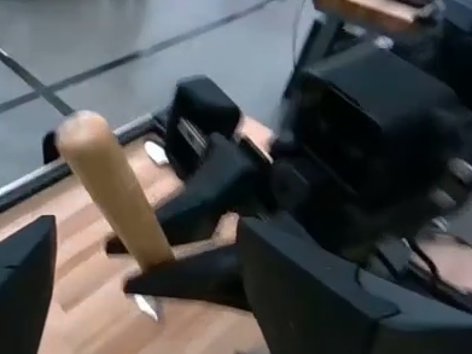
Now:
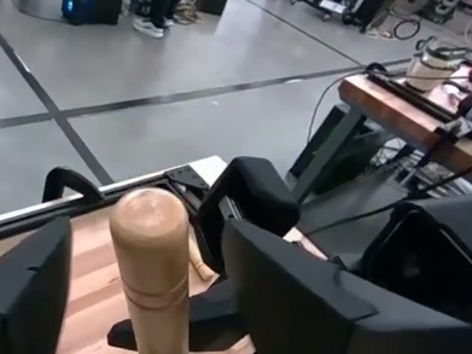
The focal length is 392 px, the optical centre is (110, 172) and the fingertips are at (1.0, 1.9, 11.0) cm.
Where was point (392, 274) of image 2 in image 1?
[313, 135]
